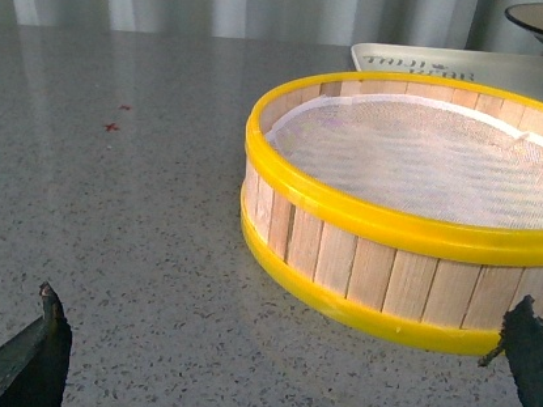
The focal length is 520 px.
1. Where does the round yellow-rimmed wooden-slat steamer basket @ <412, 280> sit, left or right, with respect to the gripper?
right
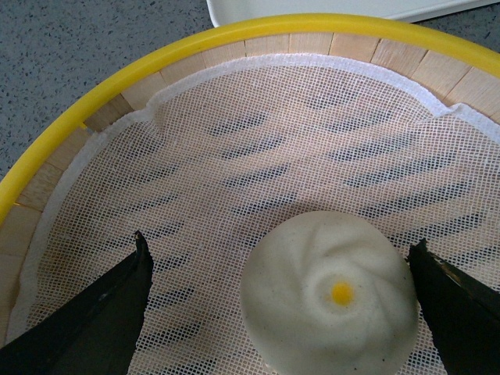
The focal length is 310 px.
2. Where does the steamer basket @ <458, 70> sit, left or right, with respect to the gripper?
right
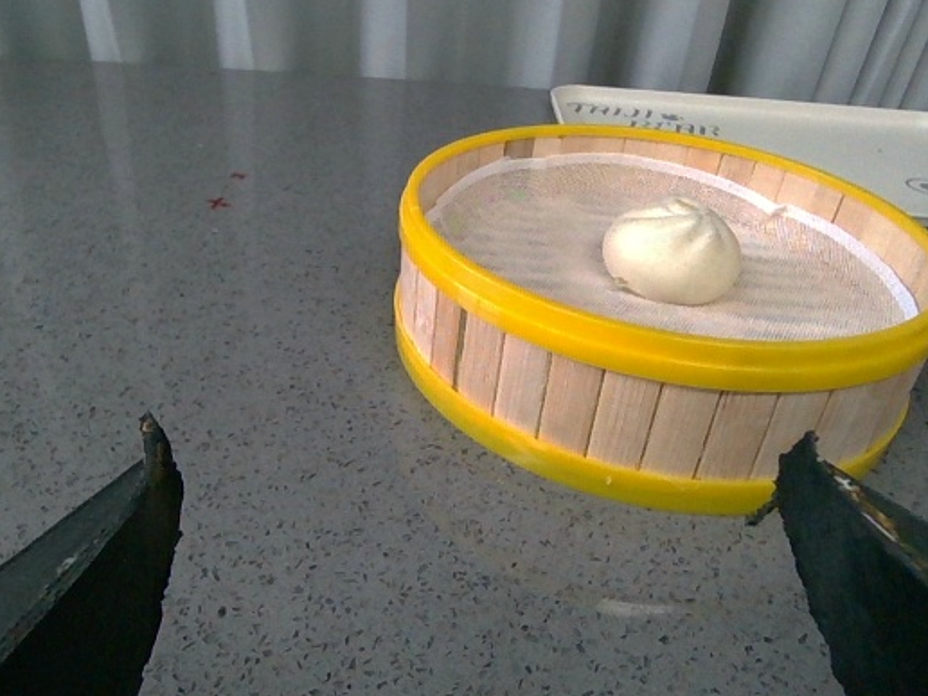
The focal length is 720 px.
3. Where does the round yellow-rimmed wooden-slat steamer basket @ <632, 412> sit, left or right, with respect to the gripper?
right
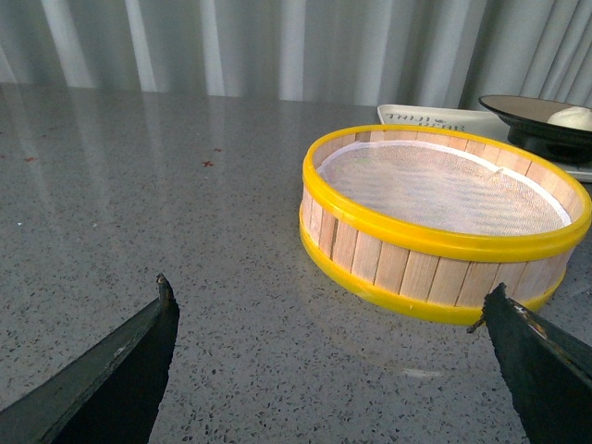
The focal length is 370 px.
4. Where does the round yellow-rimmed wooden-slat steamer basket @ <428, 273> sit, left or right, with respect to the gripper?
right
